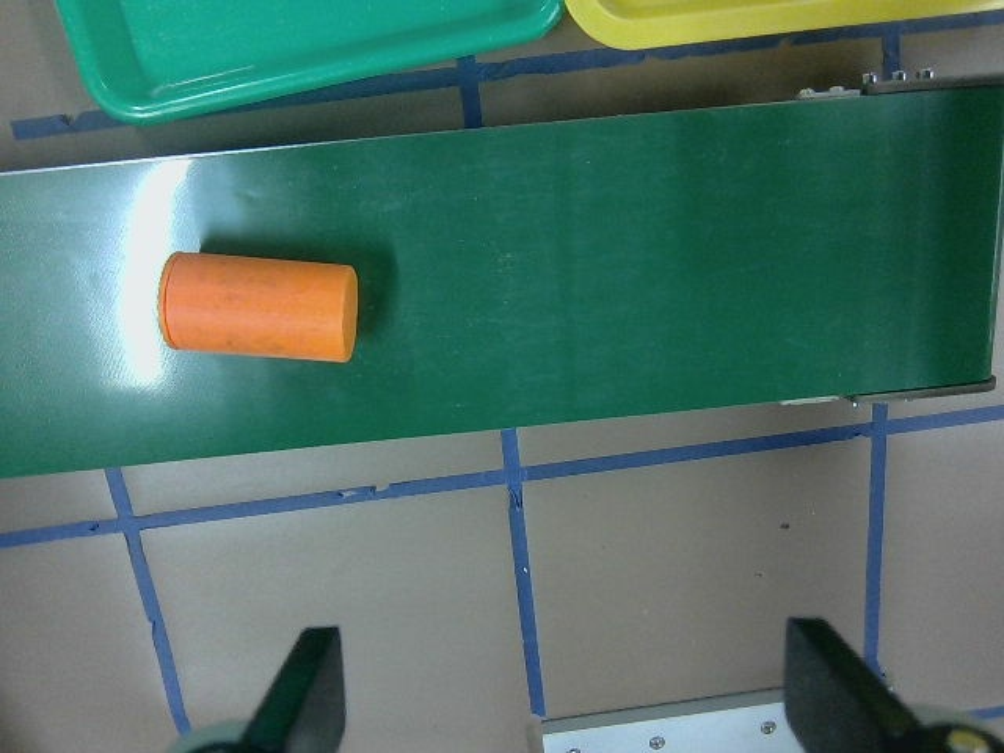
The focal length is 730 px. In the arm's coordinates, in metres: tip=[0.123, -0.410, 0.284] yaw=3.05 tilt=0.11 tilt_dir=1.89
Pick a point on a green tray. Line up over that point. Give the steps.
Green tray: pixel (159, 61)
Going straight down, the gripper lands at: (509, 399)
Gap right in the picture ≈ -0.180 m
Gap up in the picture ≈ 0.176 m
Picture right, in the arm's axes = (cos(yaw), sin(yaw)) = (cos(3.05), sin(3.05)) = (-0.996, 0.091)
Picture up, in the arm's axes = (-sin(yaw), cos(yaw)) = (-0.091, -0.996)
Move = gap right * picture right + gap up * picture up = -0.180 * (-0.996, 0.091) + 0.176 * (-0.091, -0.996) = (0.163, -0.192) m
New position = tip + move = (0.123, -0.410) + (0.163, -0.192) = (0.286, -0.602) m
Length of the move = sqrt(0.163^2 + (-0.192)^2) = 0.252 m
Lined up before the move (within 0.02 m)? 0.252 >= 0.02, so no
